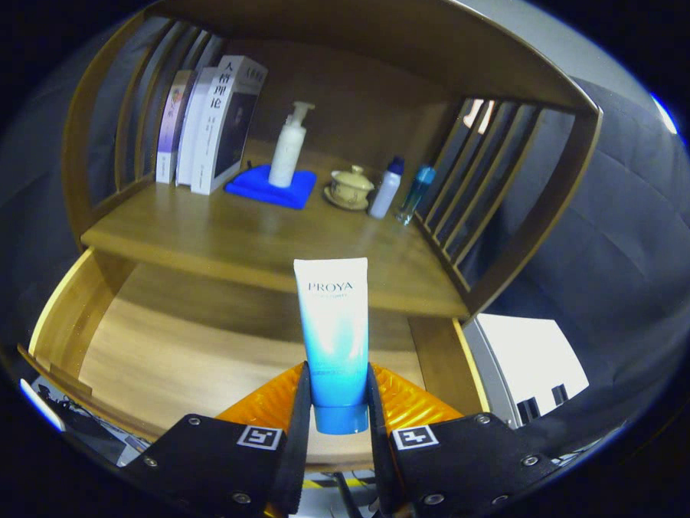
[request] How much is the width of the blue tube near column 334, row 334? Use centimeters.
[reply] 3.4 cm, roughly.
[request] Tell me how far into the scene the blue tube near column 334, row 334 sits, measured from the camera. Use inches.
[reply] About 4.9 in from the camera.
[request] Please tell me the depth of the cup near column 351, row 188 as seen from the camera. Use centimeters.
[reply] It's roughly 41.0 cm from the lens.
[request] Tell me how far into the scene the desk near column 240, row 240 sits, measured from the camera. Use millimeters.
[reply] Somewhere near 292 mm.
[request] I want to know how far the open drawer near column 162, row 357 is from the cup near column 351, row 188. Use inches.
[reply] Estimated: 16.1 in.
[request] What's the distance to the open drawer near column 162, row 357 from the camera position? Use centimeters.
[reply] Around 23.7 cm.
